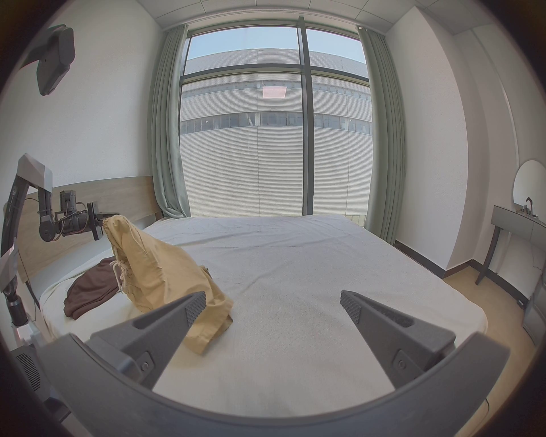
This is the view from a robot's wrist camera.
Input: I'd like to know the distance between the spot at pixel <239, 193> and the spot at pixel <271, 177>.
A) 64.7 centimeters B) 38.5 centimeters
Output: B
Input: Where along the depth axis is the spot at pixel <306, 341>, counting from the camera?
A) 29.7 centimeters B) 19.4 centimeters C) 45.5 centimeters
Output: A
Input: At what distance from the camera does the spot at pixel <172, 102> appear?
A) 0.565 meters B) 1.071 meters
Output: B
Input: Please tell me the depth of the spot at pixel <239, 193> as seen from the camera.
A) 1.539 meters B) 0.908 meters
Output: A
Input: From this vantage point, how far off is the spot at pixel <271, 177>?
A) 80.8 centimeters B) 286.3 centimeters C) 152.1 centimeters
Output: C
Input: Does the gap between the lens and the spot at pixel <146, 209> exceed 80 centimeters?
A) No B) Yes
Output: B
